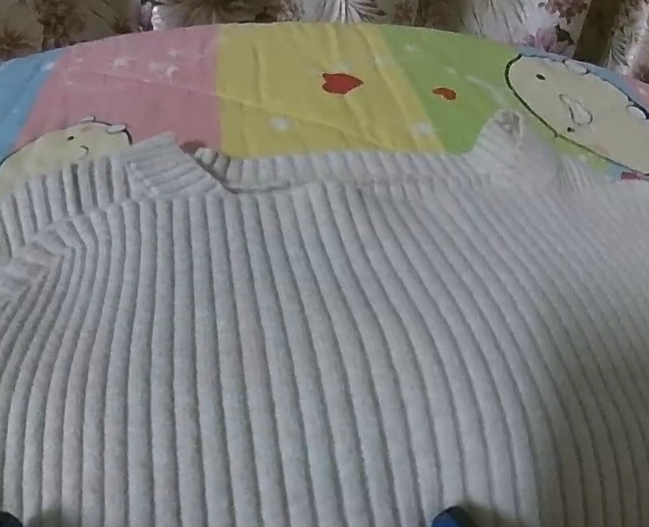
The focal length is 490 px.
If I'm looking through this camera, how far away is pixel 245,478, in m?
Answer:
Approx. 0.106 metres.
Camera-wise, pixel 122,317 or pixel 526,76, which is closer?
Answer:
Pixel 122,317.
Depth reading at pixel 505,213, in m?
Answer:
Approx. 0.201 metres.
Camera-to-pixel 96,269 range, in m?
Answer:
Approx. 0.157 metres.
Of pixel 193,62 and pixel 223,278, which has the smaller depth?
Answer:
Pixel 223,278.
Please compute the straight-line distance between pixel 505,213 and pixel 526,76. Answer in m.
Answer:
Approx. 0.182 metres.
